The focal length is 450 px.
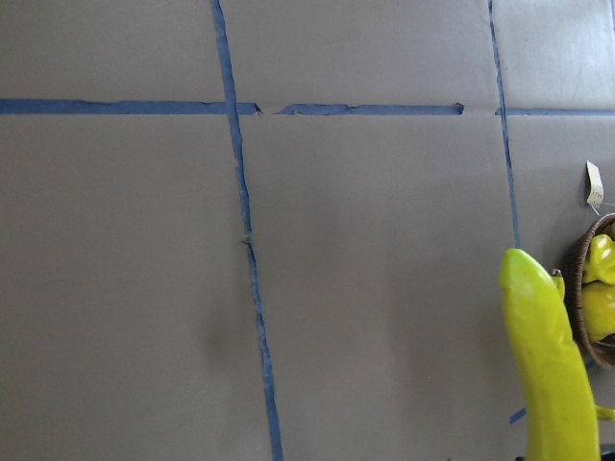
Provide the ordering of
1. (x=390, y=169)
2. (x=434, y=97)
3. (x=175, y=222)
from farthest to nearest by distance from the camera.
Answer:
(x=434, y=97) → (x=390, y=169) → (x=175, y=222)

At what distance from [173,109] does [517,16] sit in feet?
1.721

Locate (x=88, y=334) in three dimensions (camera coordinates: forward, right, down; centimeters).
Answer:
(29.8, -14.6, 6.8)

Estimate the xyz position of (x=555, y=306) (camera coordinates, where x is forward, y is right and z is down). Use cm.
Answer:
(27.6, 15.3, 4.6)

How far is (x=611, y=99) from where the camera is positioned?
2.584ft

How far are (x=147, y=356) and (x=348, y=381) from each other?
192 millimetres

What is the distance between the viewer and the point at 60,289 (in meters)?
0.289

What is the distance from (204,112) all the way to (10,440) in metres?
0.255

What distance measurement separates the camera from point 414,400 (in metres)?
0.472

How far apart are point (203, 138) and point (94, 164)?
0.082m

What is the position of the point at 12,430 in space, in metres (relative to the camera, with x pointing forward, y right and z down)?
(0.271, -0.180, 0.121)

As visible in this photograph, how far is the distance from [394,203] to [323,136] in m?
0.108

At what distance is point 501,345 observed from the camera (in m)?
0.565

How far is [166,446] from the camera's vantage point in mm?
323

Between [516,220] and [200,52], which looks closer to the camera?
[200,52]

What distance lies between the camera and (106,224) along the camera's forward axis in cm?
30.6

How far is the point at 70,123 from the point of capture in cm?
29.6

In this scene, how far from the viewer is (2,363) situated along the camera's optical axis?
0.270 meters

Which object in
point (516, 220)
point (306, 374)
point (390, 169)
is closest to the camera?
point (306, 374)

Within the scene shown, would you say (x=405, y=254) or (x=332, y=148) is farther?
(x=405, y=254)

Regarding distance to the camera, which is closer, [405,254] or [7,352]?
[7,352]

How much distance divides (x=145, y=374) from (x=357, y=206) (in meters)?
0.240

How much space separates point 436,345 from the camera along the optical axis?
1.625ft
